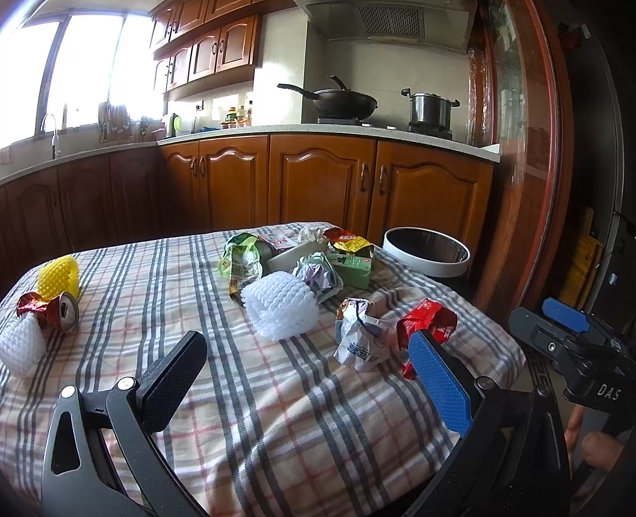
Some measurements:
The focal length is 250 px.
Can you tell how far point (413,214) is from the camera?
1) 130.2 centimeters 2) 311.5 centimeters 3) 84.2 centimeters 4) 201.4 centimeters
3) 84.2 centimeters
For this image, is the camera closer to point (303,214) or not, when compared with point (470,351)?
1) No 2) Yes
1) No
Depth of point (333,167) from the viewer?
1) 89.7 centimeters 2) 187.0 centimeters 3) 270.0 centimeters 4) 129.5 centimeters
1) 89.7 centimeters
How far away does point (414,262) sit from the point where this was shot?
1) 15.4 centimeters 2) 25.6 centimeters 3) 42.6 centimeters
3) 42.6 centimeters
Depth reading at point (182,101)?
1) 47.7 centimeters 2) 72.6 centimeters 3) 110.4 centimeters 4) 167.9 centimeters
4) 167.9 centimeters
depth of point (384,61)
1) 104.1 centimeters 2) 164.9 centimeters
1) 104.1 centimeters
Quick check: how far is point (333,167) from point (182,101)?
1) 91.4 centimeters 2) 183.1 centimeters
2) 183.1 centimeters
